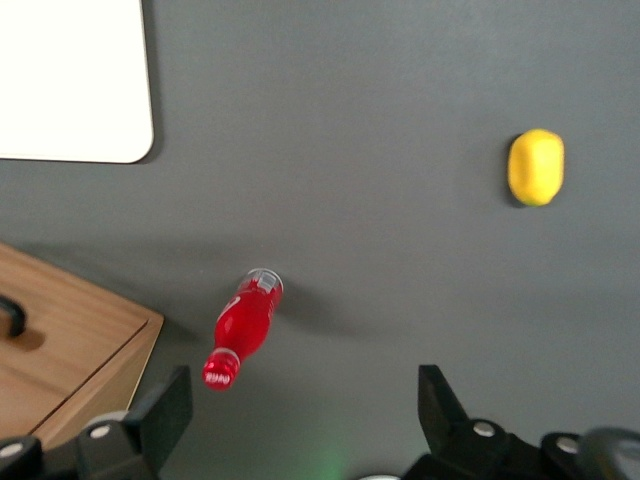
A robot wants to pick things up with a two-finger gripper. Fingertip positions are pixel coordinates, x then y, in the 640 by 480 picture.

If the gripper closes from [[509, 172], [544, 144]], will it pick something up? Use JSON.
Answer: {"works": false, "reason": "too_narrow"}

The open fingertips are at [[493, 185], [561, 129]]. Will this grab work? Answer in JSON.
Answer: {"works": true}

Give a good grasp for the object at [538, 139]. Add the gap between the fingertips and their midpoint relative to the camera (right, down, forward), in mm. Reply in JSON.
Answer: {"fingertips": [[495, 162], [566, 162]], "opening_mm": 78, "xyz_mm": [226, -86, 419]}

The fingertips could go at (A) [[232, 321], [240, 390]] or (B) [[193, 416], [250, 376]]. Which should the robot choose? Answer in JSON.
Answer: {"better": "A", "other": "slips"}

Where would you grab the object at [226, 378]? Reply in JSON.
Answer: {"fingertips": [[203, 337], [256, 359]]}

